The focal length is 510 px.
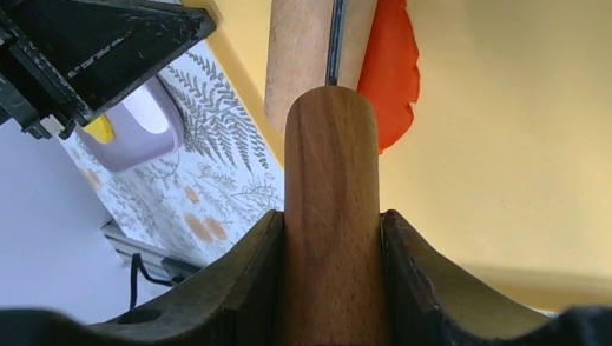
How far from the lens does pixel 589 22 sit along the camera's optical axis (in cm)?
15.7

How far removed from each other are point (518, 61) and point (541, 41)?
0.48 inches

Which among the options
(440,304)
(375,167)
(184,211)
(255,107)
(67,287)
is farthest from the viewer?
(67,287)

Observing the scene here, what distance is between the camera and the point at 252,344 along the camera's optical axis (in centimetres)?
9.7

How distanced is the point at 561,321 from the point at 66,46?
0.864ft

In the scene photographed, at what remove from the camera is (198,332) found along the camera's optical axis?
6.4 centimetres

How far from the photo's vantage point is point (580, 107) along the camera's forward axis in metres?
0.176

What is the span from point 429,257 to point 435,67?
125 mm

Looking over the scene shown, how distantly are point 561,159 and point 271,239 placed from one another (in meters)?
0.132

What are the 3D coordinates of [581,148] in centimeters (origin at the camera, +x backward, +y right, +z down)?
(-18.5, 10.4, -0.9)

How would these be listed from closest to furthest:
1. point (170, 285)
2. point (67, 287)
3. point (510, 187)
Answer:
point (510, 187)
point (170, 285)
point (67, 287)

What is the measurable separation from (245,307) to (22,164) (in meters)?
0.765

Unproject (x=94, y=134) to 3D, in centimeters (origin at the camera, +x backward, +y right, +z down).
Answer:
(-52.6, -21.2, -3.9)

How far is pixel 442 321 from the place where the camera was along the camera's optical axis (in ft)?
0.230

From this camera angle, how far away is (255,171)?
370mm

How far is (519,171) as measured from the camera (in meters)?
0.210

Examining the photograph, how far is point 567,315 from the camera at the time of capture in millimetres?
39

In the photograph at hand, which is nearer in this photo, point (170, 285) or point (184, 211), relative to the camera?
point (184, 211)

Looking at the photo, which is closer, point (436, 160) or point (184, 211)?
point (436, 160)

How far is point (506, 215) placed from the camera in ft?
0.755

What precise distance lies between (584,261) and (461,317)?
0.577 ft

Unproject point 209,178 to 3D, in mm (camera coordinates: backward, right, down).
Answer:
(-430, -80, 4)
